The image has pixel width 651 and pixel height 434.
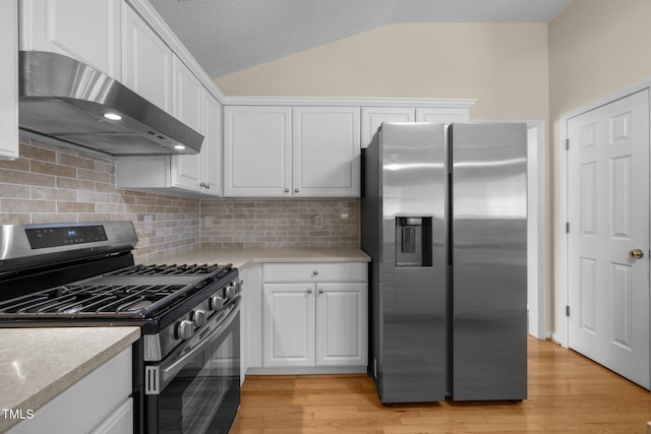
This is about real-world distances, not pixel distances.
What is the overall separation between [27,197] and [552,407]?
305 cm

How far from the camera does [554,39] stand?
3.21 meters

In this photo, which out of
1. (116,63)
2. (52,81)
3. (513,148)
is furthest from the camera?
(513,148)

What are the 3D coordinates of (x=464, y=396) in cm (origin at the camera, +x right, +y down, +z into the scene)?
(89, 115, 216)

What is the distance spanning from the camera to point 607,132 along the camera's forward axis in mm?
2637

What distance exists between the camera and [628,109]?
247cm

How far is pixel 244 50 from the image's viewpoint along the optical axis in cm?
284

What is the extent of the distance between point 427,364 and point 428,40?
2903 mm

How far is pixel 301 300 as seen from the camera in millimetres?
2484

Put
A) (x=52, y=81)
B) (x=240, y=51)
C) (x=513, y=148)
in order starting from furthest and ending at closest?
(x=240, y=51) → (x=513, y=148) → (x=52, y=81)

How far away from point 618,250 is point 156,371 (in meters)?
3.13

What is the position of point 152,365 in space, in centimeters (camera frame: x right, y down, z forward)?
(-51, 44, 100)

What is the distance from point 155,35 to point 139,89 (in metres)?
0.36

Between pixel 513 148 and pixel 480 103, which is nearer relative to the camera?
pixel 513 148

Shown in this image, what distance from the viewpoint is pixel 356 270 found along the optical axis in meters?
2.50

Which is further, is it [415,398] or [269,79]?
[269,79]

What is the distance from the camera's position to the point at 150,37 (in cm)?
164

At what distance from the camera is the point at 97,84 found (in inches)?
40.7

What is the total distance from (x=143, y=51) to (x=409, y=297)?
6.48 feet

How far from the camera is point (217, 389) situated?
1.50 meters

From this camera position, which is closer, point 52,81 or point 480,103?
point 52,81

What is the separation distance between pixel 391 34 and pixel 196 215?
2.53 metres

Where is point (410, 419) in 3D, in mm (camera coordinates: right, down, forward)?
(516, 1230, 2051)
